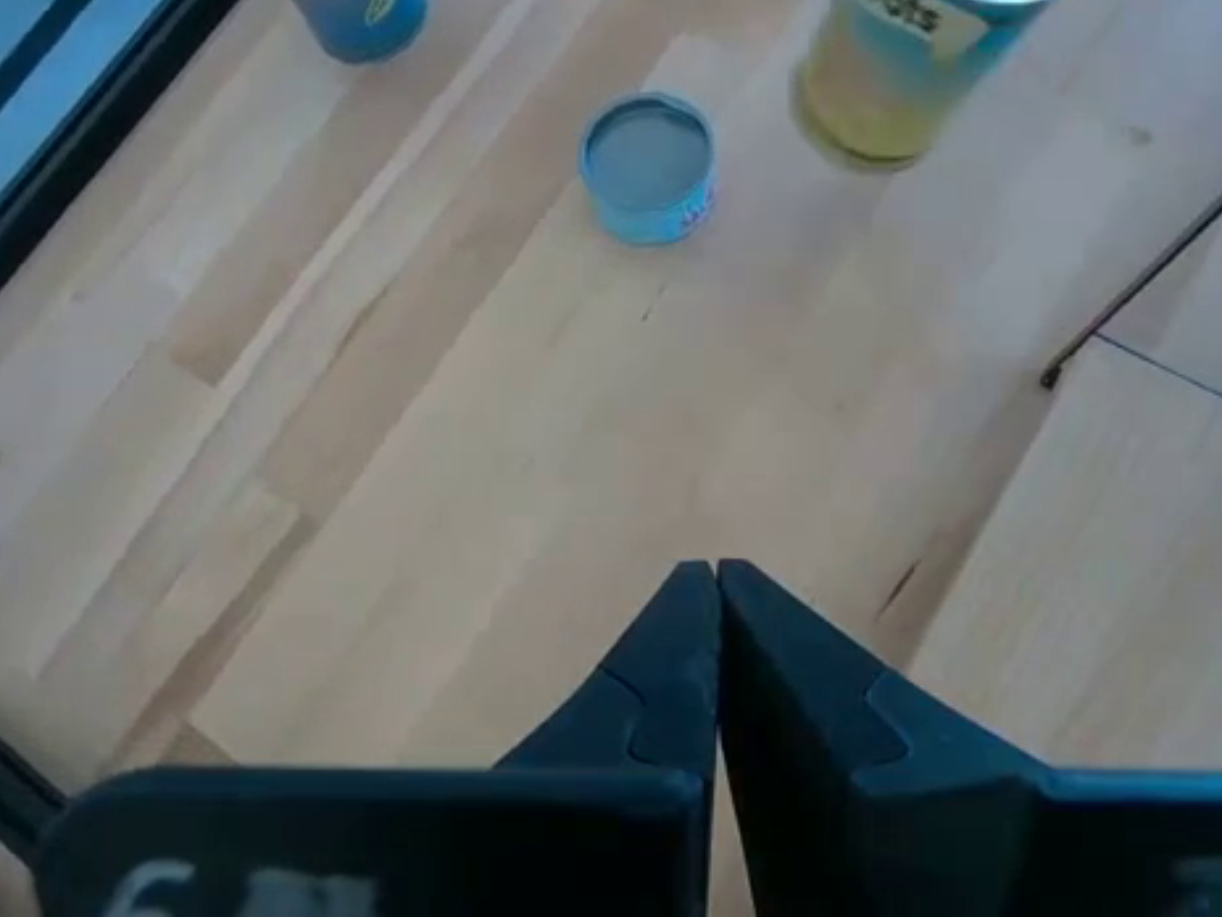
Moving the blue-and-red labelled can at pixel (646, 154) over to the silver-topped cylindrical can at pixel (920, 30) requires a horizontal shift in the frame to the right.
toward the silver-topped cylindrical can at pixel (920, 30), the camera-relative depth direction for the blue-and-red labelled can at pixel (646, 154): closer
